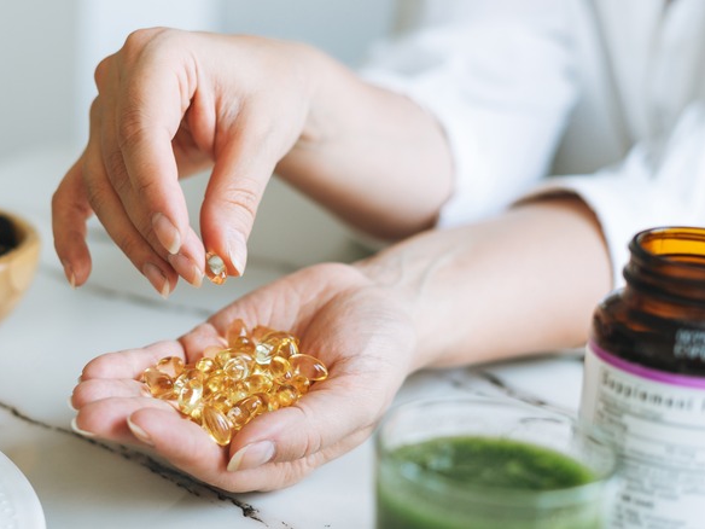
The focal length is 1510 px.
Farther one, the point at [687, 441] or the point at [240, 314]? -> point at [240, 314]
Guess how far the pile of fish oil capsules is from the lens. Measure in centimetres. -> 62.1
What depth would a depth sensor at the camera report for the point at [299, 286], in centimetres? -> 69.5
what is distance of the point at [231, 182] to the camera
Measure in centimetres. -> 62.7
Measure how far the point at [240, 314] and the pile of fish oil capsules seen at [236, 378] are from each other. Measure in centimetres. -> 6.4
